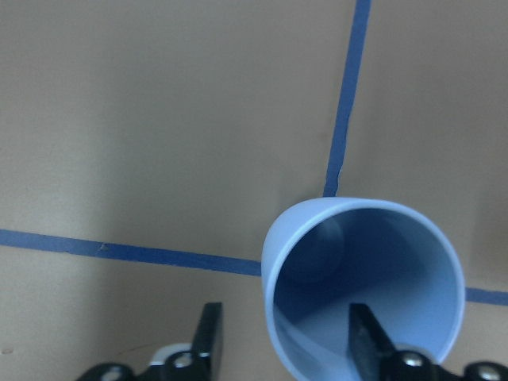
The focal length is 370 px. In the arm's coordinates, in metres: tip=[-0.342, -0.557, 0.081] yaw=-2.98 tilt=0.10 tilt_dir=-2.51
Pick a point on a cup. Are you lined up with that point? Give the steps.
Cup: pixel (337, 252)
Where the gripper would land: (284, 323)
Offset right in the image ~ 0.049 m
Offset up in the image ~ 0.011 m
Image right, in the arm's axes = (cos(yaw), sin(yaw)) = (cos(-2.98), sin(-2.98)) = (-0.987, -0.161)
Image up, in the arm's axes = (-sin(yaw), cos(yaw)) = (0.161, -0.987)
Move = offset right * image right + offset up * image up = 0.049 * (-0.987, -0.161) + 0.011 * (0.161, -0.987) = (-0.047, -0.019) m
New position = tip + move = (-0.342, -0.557) + (-0.047, -0.019) = (-0.389, -0.576) m
Distance to move = sqrt((-0.047)**2 + (-0.019)**2) = 0.051 m
Lined up (within 0.02 m)? 0.051 >= 0.02, so no
